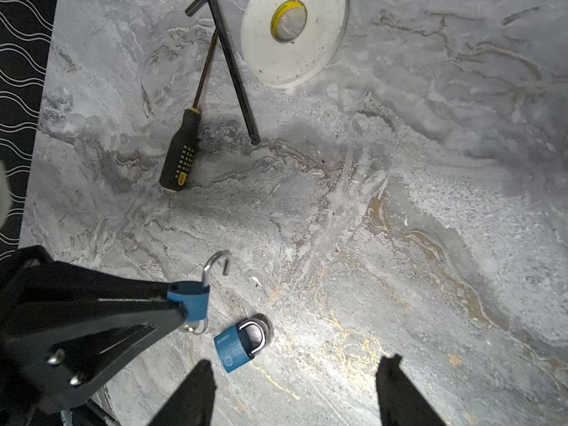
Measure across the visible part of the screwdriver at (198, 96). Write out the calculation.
Actual span ≈ 18.5 cm
Edges: (170, 190), (218, 35)
Span in pixels = √((218 - 170)² + (190 - 35)²) = 162 px
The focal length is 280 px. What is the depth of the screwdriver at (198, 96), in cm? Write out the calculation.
Depth = focal length · actual span / span in pixels = 280 · 18.5 / 162 = 32.0 cm
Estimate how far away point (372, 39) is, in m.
0.256
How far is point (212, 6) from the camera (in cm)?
33.2
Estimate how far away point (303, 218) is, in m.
0.277
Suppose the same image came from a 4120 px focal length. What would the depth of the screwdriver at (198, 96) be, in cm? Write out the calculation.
Depth = focal length · actual span / span in pixels = 4120 · 18.5 / 162 = 470.5 cm
